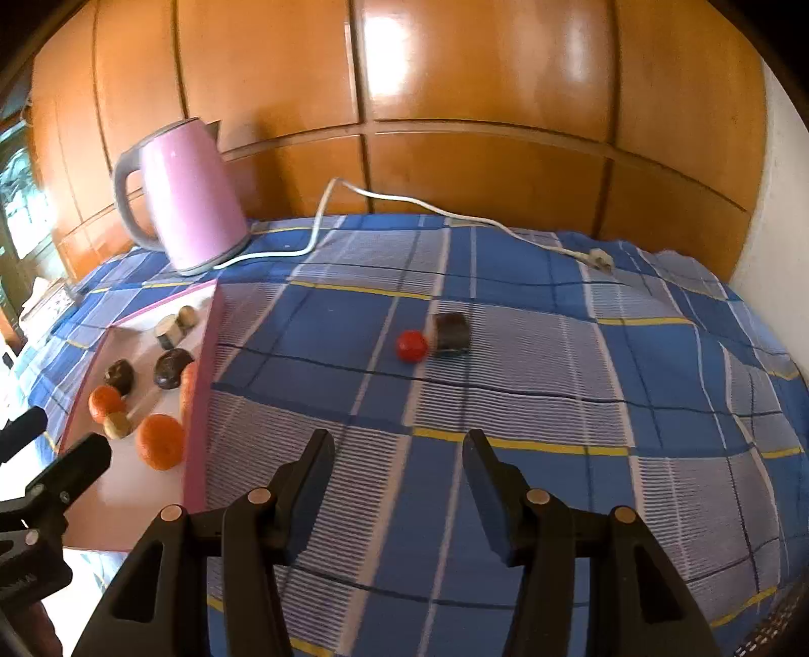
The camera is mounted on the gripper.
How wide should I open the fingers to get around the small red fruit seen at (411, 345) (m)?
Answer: approximately 0.026 m
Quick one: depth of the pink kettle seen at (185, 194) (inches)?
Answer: approximately 12.5 in
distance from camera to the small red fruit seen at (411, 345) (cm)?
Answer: approximately 24.2 cm
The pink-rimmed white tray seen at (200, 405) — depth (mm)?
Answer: approximately 198 mm
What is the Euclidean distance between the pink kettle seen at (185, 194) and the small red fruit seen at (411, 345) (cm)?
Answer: approximately 38.3 cm
